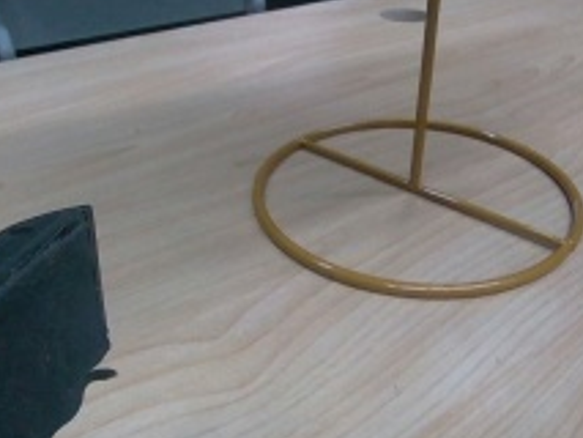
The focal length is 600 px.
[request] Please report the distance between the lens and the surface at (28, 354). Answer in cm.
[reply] 7.6 centimeters, roughly.
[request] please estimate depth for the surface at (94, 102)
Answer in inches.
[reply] It's roughly 15.7 inches from the lens.
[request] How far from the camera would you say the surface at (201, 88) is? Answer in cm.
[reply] Depth: 41.7 centimeters.
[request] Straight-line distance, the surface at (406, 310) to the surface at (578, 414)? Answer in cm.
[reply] About 6.9 centimeters.
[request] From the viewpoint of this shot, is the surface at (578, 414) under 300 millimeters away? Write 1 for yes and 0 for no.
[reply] 1
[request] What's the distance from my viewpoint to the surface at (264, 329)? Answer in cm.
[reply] Roughly 21.9 centimeters from the viewpoint.
